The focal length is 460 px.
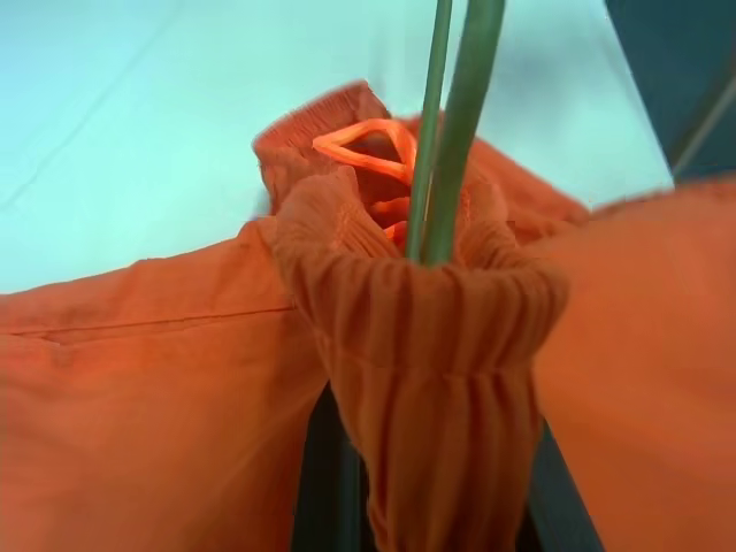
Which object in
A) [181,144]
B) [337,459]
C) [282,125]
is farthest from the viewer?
[181,144]

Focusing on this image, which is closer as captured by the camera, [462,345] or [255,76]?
[462,345]

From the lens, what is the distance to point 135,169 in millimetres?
264

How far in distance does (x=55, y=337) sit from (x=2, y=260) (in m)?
0.122

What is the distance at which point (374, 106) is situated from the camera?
204 mm

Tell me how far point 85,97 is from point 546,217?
317mm

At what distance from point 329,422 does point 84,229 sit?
22.4 centimetres

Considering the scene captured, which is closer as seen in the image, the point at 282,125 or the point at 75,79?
the point at 282,125

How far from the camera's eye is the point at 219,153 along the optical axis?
27.2 centimetres

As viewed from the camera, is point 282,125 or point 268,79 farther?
point 268,79

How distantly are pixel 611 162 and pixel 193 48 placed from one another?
316 millimetres

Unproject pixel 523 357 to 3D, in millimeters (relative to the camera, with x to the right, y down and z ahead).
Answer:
(26, 13, 75)

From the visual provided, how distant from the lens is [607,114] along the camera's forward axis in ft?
0.948

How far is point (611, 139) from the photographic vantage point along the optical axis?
0.898 ft

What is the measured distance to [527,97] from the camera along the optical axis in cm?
30.2

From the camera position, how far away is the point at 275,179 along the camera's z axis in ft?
0.577

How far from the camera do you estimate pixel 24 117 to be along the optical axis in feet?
0.981

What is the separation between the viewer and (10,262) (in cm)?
21.9

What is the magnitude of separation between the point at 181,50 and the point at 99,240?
0.204m

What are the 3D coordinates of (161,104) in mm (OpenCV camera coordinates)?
(-141, -118, 307)

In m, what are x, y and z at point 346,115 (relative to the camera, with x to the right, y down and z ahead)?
(-0.009, -0.069, 0.194)

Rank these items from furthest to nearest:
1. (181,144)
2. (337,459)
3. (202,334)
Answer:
1. (181,144)
2. (202,334)
3. (337,459)

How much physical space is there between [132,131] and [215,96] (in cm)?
6.1
